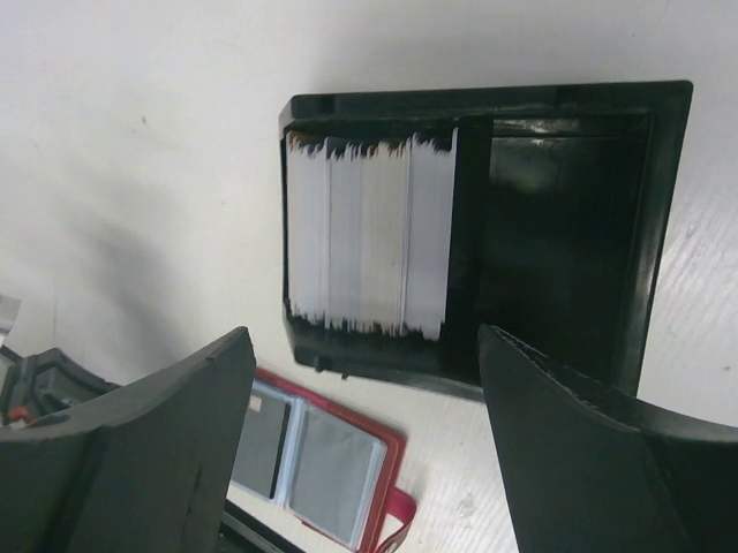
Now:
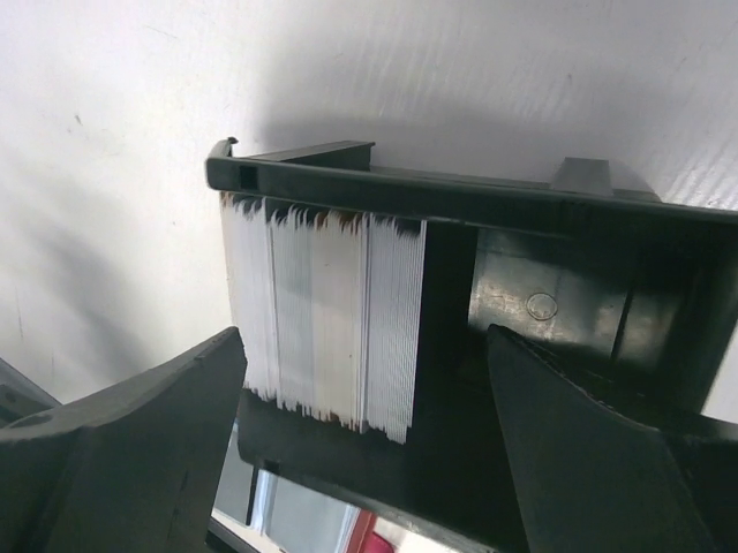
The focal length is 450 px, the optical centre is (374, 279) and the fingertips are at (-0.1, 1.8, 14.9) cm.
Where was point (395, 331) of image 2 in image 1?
[432, 233]
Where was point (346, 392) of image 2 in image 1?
[388, 301]
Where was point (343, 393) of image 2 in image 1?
[385, 302]
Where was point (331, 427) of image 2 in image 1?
[373, 337]
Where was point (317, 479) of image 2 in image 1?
[366, 367]
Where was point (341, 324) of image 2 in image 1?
[386, 238]
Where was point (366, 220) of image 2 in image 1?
[409, 144]
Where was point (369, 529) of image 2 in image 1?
[391, 483]
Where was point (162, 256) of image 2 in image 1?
[206, 236]
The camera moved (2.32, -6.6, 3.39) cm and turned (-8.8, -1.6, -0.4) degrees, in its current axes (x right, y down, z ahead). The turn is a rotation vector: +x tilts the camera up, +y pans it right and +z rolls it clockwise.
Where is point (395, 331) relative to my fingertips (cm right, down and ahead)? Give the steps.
Same point in image 1: (432, 233)
Lens distortion: small
Without the rotation = (432, 233) rotated by (8.8, 1.6, 0.4) degrees = (447, 162)
Disparity in y = 162 - 331 = -169 px
Pixels from centre = 162 - 279 = -117 px
Depth = (focal length · move down - pixels from centre · move ahead) / disparity = (450 · (-6.6) - (-117) · 3.39) / (-169) = (-2970 - (-396.63)) / (-169) = -2573.37 / (-169) = 15.2 cm
Right of the camera = (x - centre x) · depth / focal length = (395 - 374) · 15.2 / 450 = 0.7 cm
Down from the camera = (y - centre y) · depth / focal length = (331 - 279) · 15.2 / 450 = 1.8 cm
From the fingertips = (right, down, depth) - fingertips = (0.7, 1.8, 15.2) - (-0.1, 1.8, 14.9) = (0.8, 0.0, 0.3) cm
Would closing now pinch that exact spot? yes
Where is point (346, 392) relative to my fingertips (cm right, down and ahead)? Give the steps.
Same point in image 1: (388, 301)
Lens distortion: small
Without the rotation = (388, 301) rotated by (8.8, 1.6, 0.4) degrees = (401, 232)
Disparity in y = 232 - 392 = -160 px
Pixels from centre = 232 - 279 = -47 px
Depth = (focal length · move down - pixels from centre · move ahead) / disparity = (450 · (-6.6) - (-47) · 3.39) / (-160) = (-2970 - (-159.33)) / (-160) = -2810.67 / (-160) = 17.6 cm
Right of the camera = (x - centre x) · depth / focal length = (346 - 374) · 17.6 / 450 = -1.1 cm
Down from the camera = (y - centre y) · depth / focal length = (392 - 279) · 17.6 / 450 = 4.4 cm
From the fingertips = (right, down, depth) - fingertips = (-1.1, 4.4, 17.6) - (-0.1, 1.8, 14.9) = (-1.0, 2.6, 2.7) cm
Would closing now pinch that exact spot? no
